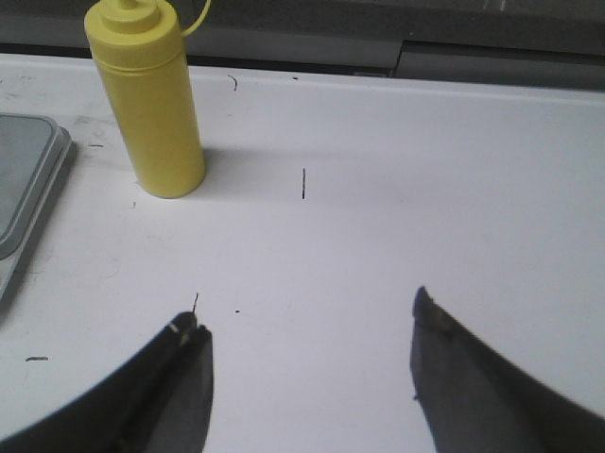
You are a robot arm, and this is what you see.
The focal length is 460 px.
- camera range to point column 330, row 209: 43.5 centimetres
- point column 308, row 255 camera depth: 40.5 centimetres
- depth to point column 598, row 53: 50.1 centimetres
- point column 369, row 75 distance from lens: 55.2 centimetres
- distance camera to point column 70, row 27: 50.7 centimetres
